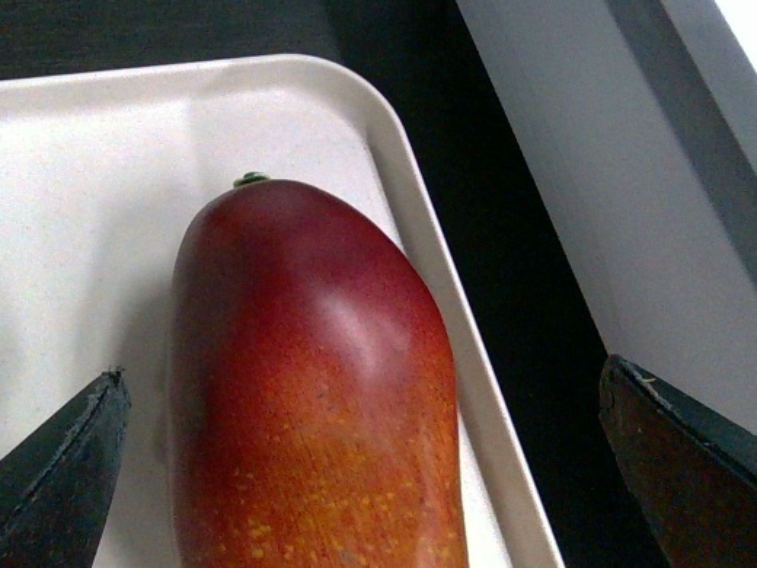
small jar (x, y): No small jar in this image
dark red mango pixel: 318,392
